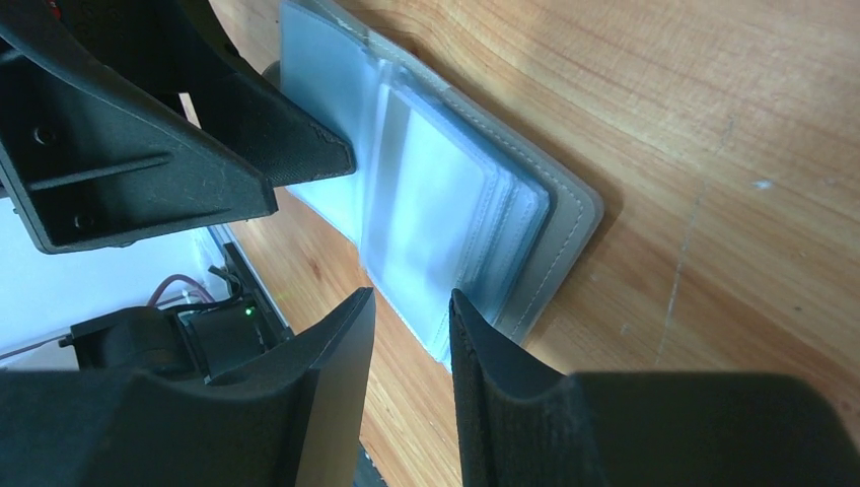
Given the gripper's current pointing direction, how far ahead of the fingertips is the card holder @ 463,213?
13 millimeters
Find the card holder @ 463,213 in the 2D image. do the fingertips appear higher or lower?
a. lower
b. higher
a
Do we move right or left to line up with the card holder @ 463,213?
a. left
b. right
b
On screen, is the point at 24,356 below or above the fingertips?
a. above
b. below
b
